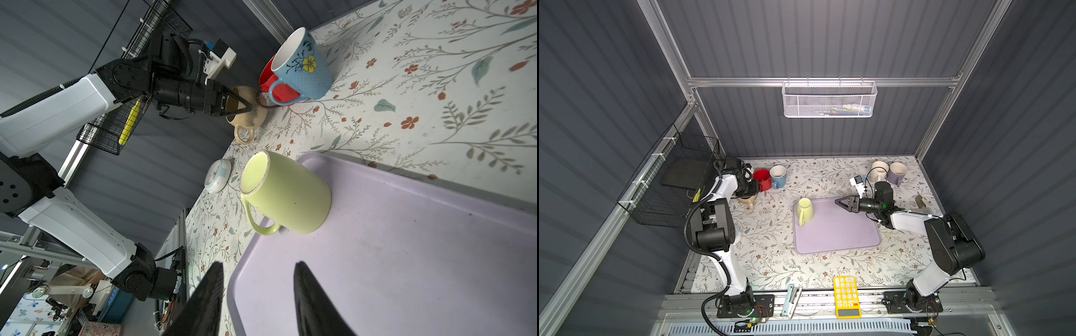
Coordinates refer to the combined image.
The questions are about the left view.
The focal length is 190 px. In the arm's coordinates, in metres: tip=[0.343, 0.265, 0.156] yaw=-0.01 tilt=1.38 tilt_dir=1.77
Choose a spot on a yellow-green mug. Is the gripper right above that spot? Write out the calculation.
Yellow-green mug: at (286, 193)
Where the gripper would land: (377, 314)
Error right in the image ≈ -0.027 m
Error up in the image ≈ 0.100 m
Image right, in the arm's axes = (cos(yaw), sin(yaw)) = (cos(-0.01), sin(-0.01)) = (1.000, -0.010)
Image up, in the arm's axes = (-sin(yaw), cos(yaw)) = (0.010, 1.000)
Move = error right × image right + error up × image up = -0.027 × (1.000, -0.010) + 0.100 × (0.010, 1.000) = (-0.026, 0.100) m
New position = tip + move = (0.343, 0.265) + (-0.026, 0.100) = (0.317, 0.365) m
Length of the move = √((-0.026)² + 0.100²) = 0.103 m
Lined up (within 0.02 m)? 0.103 ≥ 0.02, so no
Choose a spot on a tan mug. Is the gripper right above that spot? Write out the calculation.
Tan mug: at (249, 118)
Where the gripper would land: (377, 314)
Error right in the image ≈ -0.114 m
Error up in the image ≈ 0.373 m
Image right, in the arm's axes = (cos(yaw), sin(yaw)) = (cos(-0.01), sin(-0.01)) = (1.000, -0.010)
Image up, in the arm's axes = (-sin(yaw), cos(yaw)) = (0.010, 1.000)
Move = error right × image right + error up × image up = -0.114 × (1.000, -0.010) + 0.373 × (0.010, 1.000) = (-0.110, 0.374) m
New position = tip + move = (0.343, 0.265) + (-0.110, 0.374) = (0.233, 0.639) m
Length of the move = √((-0.110)² + 0.374²) = 0.390 m
Lined up (within 0.02 m)? 0.390 ≥ 0.02, so no
